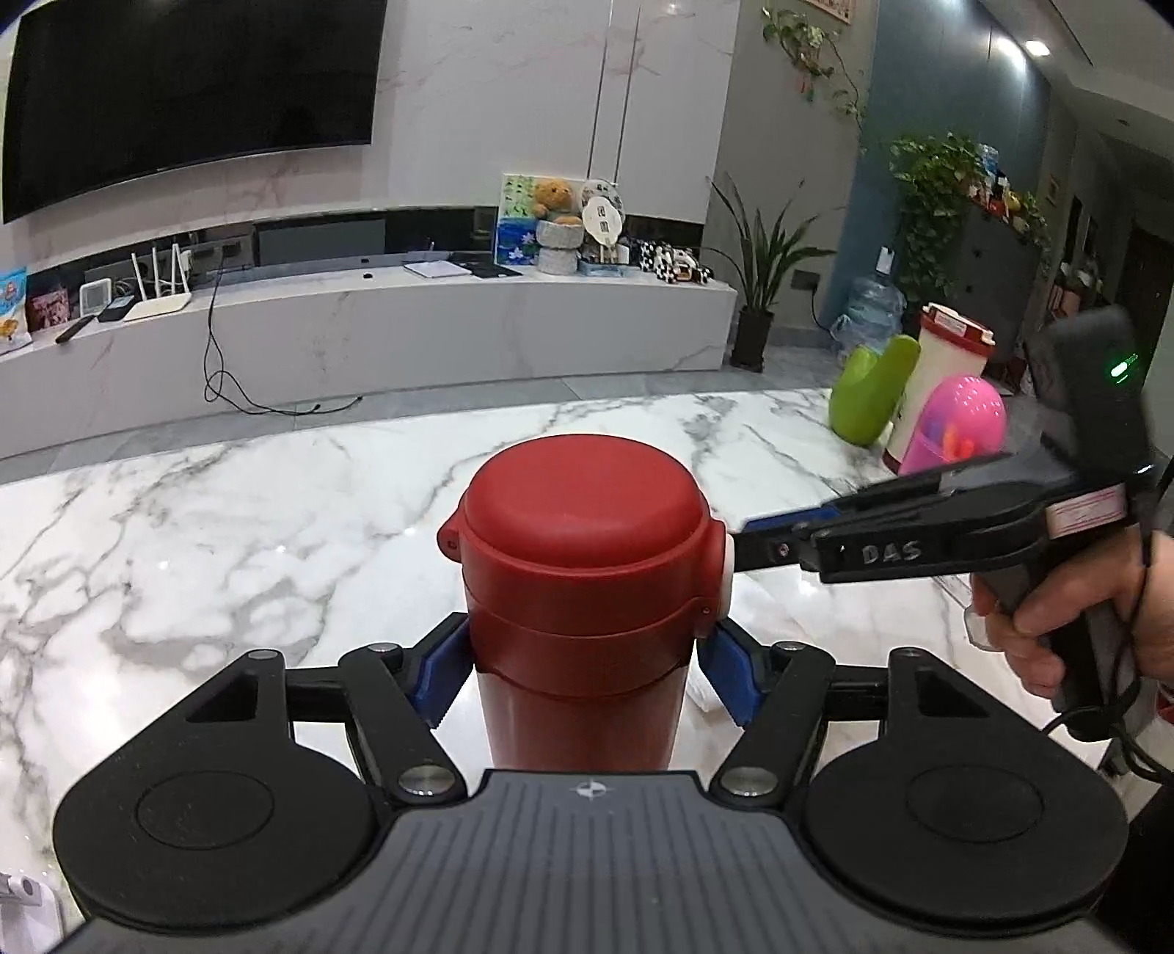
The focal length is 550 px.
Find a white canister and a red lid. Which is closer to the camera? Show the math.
White canister: at (955, 346), depth ≈ 44.2 cm
Red lid: at (577, 501), depth ≈ 10.5 cm
Compare the depths: 10.5 < 44.2
Closer: red lid
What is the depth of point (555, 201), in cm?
147.6
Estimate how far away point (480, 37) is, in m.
1.151
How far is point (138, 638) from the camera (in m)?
0.244
